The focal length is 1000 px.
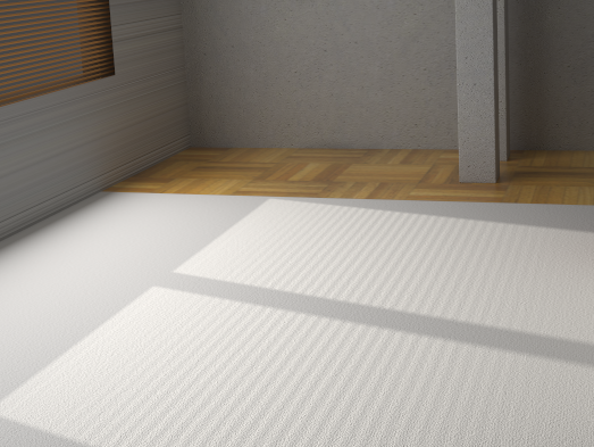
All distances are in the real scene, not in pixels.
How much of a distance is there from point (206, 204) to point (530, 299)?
219cm

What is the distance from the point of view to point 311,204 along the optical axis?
17.8 ft

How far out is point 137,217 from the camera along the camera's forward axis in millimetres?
5308

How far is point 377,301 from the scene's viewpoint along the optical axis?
12.8 ft

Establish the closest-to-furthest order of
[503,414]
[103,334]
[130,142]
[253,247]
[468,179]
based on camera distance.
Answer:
[503,414]
[103,334]
[253,247]
[468,179]
[130,142]

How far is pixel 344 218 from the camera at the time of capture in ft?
16.7

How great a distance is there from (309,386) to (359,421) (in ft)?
0.93

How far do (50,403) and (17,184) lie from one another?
2214mm

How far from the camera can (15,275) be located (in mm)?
4403

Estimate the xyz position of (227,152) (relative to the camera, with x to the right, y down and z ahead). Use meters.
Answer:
(-0.48, -0.49, 6.95)

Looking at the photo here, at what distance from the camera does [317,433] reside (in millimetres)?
2879

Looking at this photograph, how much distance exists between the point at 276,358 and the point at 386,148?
360 cm

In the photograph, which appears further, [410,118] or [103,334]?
[410,118]

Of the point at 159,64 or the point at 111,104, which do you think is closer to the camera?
the point at 111,104

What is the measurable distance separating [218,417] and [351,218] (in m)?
2.24

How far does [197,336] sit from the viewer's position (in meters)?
3.63

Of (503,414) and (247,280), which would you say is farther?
(247,280)

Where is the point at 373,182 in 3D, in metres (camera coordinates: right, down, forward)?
(0.44, -0.24, 5.86)

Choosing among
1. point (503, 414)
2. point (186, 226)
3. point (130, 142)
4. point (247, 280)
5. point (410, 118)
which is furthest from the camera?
point (410, 118)

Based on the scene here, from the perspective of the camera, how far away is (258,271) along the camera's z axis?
14.2 ft

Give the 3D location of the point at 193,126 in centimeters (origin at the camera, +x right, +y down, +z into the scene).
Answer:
(-74, -70, 718)

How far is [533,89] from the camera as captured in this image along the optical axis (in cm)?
643

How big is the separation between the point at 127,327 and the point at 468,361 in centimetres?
124
